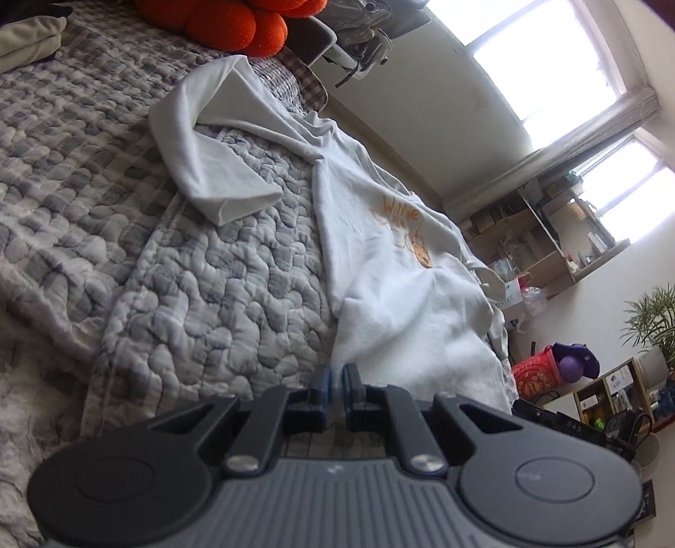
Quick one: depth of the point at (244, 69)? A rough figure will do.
283 millimetres

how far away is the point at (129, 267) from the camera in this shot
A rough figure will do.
155 millimetres

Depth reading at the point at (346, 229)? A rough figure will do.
303 millimetres

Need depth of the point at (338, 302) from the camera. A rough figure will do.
242 millimetres

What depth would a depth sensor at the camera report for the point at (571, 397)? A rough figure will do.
1303 millimetres

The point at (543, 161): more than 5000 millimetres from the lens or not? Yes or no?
no

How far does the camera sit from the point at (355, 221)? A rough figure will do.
325 millimetres

